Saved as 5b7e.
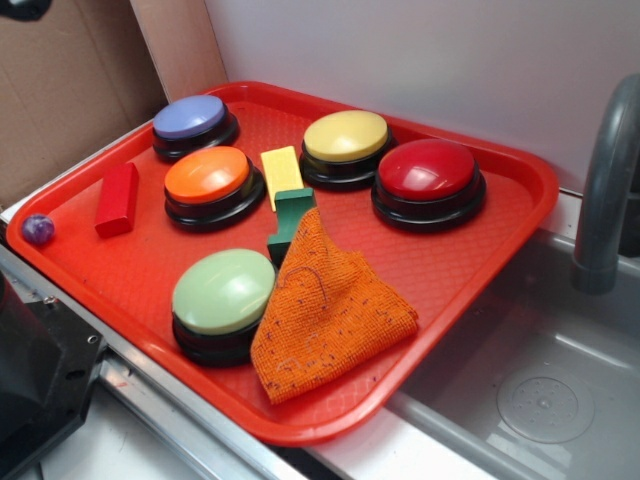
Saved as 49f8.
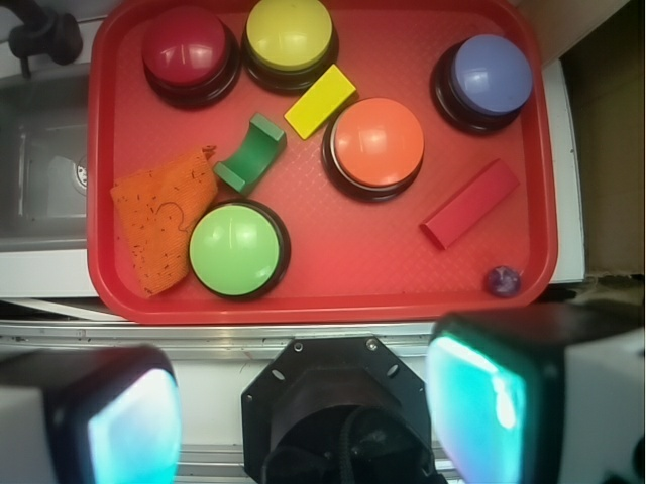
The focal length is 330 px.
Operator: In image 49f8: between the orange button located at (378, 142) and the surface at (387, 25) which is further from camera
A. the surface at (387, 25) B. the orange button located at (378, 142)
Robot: A. the surface at (387, 25)
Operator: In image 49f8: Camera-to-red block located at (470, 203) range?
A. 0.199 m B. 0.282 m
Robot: B. 0.282 m
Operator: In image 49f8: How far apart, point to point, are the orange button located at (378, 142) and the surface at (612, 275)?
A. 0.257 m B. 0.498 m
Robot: A. 0.257 m
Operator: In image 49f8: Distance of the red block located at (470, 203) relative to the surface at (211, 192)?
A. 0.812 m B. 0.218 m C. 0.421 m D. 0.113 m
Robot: B. 0.218 m
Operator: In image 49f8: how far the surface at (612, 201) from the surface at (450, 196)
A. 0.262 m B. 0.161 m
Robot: B. 0.161 m
